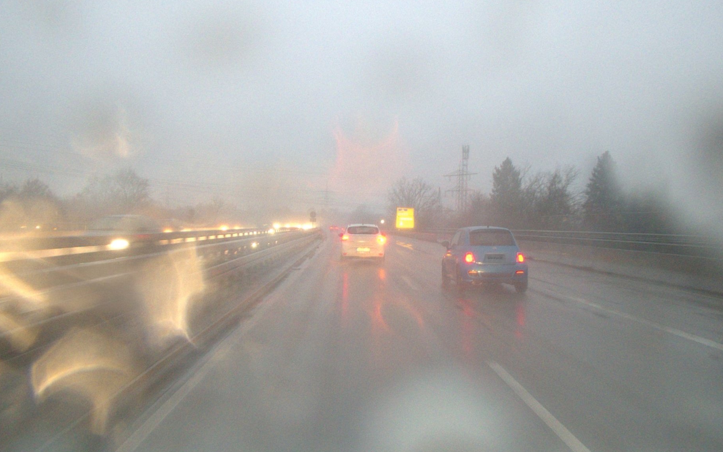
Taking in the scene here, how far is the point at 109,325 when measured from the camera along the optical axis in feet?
20.5

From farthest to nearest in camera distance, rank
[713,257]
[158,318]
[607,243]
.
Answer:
[607,243], [713,257], [158,318]

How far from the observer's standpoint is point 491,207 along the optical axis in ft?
45.1

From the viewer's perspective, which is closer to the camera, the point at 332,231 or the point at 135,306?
the point at 135,306

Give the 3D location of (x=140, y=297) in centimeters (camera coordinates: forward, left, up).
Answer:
(726, 251, -78)

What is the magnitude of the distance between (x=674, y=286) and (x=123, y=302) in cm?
1473

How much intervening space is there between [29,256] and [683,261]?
16.0 meters

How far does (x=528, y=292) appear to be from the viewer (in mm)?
13654

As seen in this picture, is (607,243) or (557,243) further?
(607,243)

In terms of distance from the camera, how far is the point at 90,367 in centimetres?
614

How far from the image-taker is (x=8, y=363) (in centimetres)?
447

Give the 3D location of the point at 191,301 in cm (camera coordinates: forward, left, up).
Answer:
(1098, 292, -125)

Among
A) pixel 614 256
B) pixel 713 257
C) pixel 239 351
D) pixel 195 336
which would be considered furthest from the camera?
pixel 614 256

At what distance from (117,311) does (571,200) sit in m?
9.86

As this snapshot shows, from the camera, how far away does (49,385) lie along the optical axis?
5451mm

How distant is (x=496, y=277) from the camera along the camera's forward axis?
44.8 feet

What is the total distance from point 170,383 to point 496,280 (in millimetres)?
8747

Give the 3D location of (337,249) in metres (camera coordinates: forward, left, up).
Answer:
(23.33, 0.89, -0.83)

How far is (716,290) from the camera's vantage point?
50.8ft

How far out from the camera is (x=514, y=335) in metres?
13.6

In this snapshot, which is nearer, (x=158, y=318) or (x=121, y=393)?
(x=121, y=393)

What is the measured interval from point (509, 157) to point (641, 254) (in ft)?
29.4

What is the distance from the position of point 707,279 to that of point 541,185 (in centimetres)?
596
